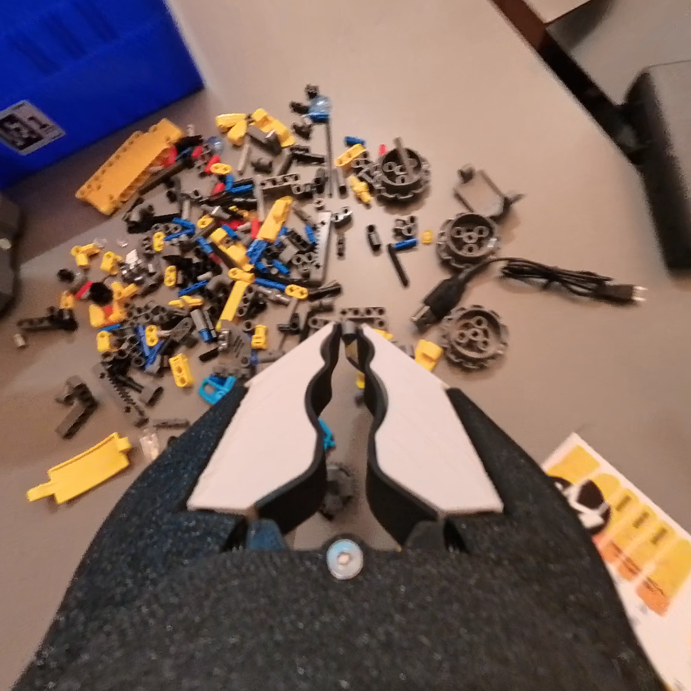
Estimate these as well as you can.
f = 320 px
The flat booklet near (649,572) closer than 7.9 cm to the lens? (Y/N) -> N
